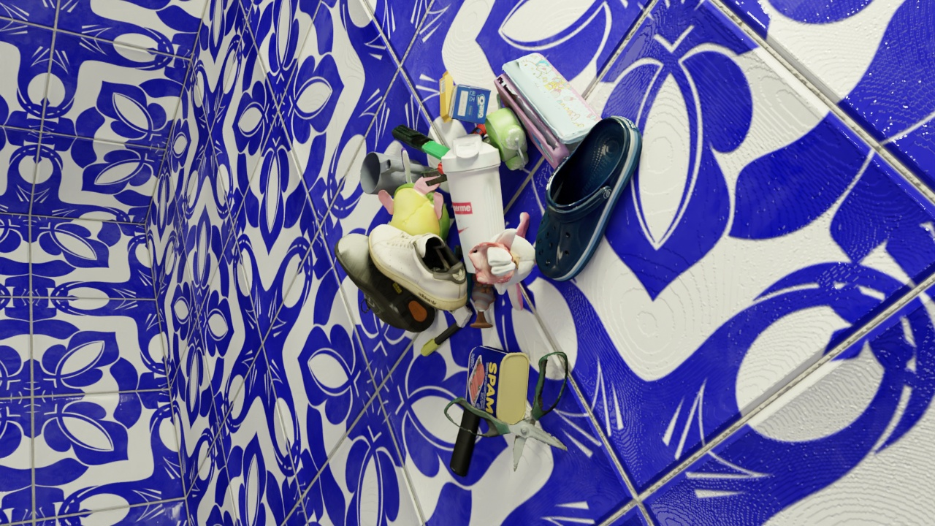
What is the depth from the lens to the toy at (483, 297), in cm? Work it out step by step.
Opposite edges: (473, 274), (475, 328)
True size across the line of sight ≈ 9.3 cm
Apparent size = √((475 - 473)² + (328 - 274)²) = 54 px
Focal length ≈ 670 px
Depth = focal length · true size / apparent size = 670 · 9.3 / 54 = 115.4 cm
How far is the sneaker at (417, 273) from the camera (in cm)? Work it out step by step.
Opposite edges: (370, 231), (467, 297)
True size across the line of sight ≈ 20.5 cm
Apparent size = √((467 - 370)² + (297 - 231)²) = 117 px
Depth = focal length · true size / apparent size = 670 · 20.5 / 117 = 117.4 cm
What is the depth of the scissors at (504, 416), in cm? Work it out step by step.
Opposite edges: (513, 352), (513, 469)
True size across the line of sight ≈ 18.1 cm
Apparent size = 469 - 352 = 117 px
Depth = focal length · true size / apparent size = 670 · 18.1 / 117 = 103.6 cm
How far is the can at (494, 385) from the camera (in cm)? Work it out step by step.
Opposite edges: (500, 349), (500, 420)
True size across the line of sight ≈ 11.6 cm
Apparent size = 420 - 349 = 71 px
Depth = focal length · true size / apparent size = 670 · 11.6 / 71 = 109.5 cm
